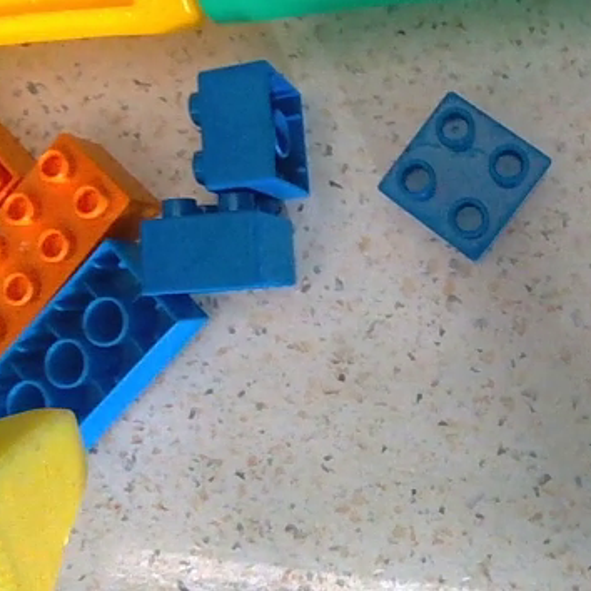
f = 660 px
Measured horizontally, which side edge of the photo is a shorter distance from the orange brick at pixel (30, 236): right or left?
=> left
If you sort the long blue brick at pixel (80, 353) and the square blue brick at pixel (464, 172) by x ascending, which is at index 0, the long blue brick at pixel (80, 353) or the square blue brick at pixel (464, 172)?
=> the long blue brick
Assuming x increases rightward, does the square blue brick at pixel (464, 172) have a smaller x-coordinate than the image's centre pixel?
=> no
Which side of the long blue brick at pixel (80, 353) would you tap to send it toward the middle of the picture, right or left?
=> left
